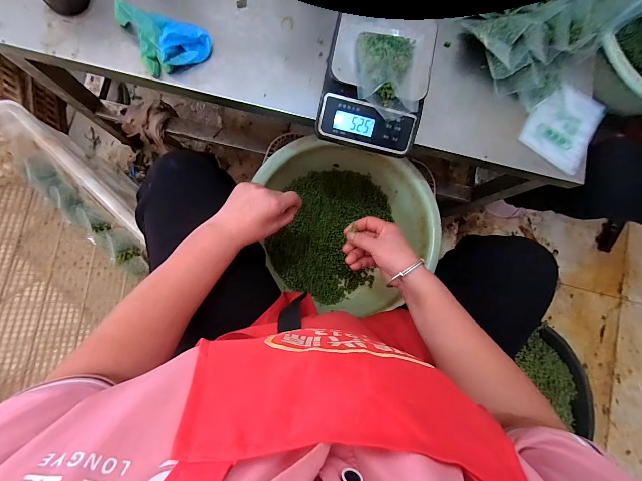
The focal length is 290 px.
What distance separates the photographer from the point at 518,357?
71.6cm

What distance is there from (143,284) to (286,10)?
0.469 metres

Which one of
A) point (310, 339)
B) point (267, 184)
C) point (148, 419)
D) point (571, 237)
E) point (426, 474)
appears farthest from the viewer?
point (571, 237)

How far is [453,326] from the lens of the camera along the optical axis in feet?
1.150

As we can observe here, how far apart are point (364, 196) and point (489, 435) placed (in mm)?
539

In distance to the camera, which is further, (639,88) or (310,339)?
(639,88)

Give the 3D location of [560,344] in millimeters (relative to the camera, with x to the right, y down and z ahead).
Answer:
(628, 272, 764)

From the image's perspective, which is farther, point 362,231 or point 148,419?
point 362,231

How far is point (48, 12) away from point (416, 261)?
63.4 centimetres

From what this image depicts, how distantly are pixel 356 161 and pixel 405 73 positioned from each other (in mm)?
256

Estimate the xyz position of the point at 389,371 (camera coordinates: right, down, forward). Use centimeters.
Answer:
(5.2, 9.9, 22.2)

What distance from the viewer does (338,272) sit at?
674 millimetres

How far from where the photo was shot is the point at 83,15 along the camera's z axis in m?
0.433

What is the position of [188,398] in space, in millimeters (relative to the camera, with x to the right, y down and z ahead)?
(-82, 98, 182)

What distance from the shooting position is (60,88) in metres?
0.561

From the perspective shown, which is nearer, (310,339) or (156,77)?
(310,339)

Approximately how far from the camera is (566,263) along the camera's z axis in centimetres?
98.2

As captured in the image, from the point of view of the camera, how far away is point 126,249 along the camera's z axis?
1.888 feet

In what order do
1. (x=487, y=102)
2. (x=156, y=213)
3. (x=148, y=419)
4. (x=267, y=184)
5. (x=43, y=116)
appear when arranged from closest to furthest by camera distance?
(x=148, y=419)
(x=156, y=213)
(x=487, y=102)
(x=267, y=184)
(x=43, y=116)

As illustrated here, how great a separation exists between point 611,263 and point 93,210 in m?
1.525

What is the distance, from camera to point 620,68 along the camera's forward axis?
526 mm

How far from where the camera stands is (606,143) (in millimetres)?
714

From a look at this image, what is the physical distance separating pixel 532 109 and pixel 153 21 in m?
0.596
